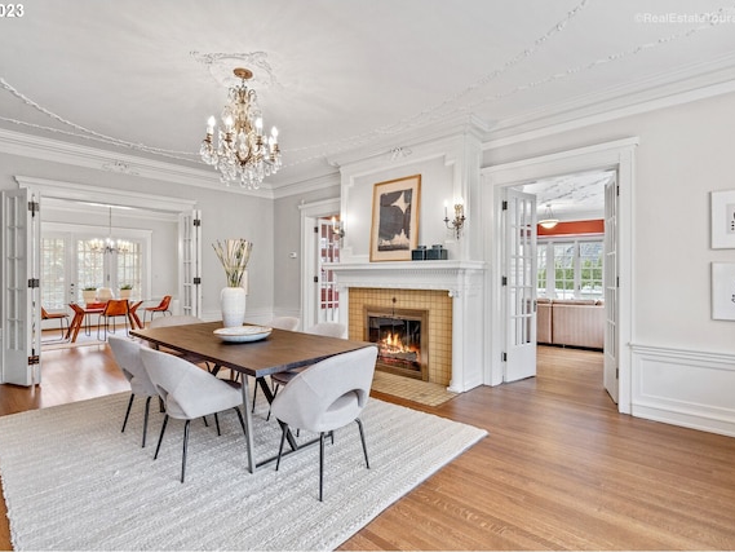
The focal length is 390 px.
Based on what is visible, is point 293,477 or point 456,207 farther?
point 456,207

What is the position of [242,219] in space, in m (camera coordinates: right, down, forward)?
(-2.00, -0.91, 6.33)

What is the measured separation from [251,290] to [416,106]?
4106mm

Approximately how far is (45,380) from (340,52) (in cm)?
470

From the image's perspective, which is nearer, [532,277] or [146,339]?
[146,339]

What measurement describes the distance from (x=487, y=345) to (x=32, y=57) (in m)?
4.48

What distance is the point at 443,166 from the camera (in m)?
4.08

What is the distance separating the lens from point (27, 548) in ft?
5.64

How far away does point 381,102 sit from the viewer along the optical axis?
11.5ft

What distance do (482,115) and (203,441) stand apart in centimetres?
366

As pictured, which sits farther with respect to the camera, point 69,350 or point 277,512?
point 69,350

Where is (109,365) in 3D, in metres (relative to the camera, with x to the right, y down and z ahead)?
(-3.36, 1.16, 5.21)

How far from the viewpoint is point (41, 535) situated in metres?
1.80

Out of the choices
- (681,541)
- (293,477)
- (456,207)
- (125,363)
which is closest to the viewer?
(681,541)

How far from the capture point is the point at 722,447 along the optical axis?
2.61 m

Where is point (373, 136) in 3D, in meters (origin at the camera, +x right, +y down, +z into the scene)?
(0.08, -1.55, 4.33)

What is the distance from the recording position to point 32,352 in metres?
4.31

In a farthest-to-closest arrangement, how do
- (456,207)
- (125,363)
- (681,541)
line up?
(456,207)
(125,363)
(681,541)

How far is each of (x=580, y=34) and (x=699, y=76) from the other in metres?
1.19

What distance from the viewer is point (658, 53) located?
270 cm

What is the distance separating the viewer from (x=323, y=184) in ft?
19.2

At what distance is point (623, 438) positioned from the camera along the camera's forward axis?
277cm

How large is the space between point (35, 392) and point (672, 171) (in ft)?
20.3
